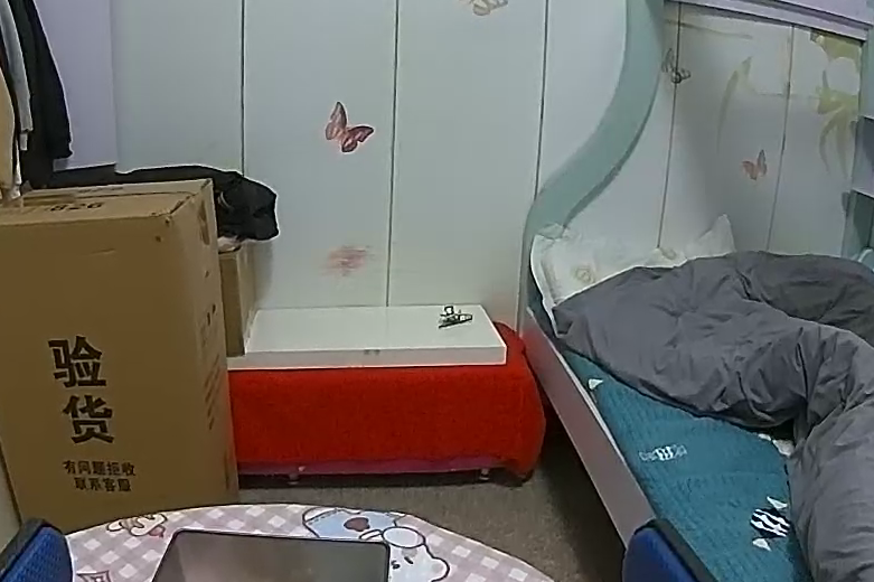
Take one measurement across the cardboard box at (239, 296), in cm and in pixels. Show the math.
Actual size ≈ 26.1 cm
Endpoints: (236, 241), (243, 353)
Size in pixels = √((243 − 236)² + (353 − 241)²) = 112 px
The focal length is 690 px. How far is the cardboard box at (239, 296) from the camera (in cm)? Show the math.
Distance from the camera = focal length × actual size / size in pixels = 690 × 26.1 / 112 = 160.8 cm
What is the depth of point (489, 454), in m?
1.696
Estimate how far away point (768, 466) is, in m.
1.054
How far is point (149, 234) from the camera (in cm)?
111.0
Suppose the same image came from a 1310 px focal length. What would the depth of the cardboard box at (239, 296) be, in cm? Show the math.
Distance from the camera = focal length × actual size / size in pixels = 1310 × 26.1 / 112 = 305.3 cm
